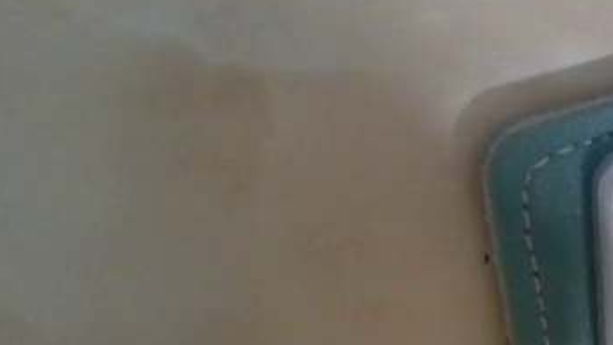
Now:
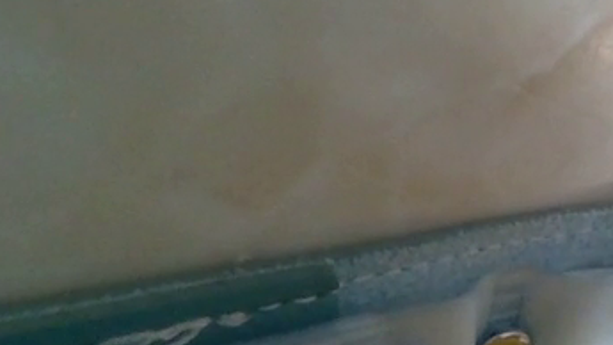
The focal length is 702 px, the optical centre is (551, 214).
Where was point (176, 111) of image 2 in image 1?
out of view
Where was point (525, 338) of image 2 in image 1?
moved
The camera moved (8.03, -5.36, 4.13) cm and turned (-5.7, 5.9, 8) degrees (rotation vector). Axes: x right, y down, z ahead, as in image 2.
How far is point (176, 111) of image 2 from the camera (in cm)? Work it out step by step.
Match in image 1: out of view, so can't triangulate
Depth: about 5.2 cm
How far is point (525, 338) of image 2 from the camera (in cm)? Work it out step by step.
Match in image 1: it moved, so can't triangulate
Depth: about 8.1 cm
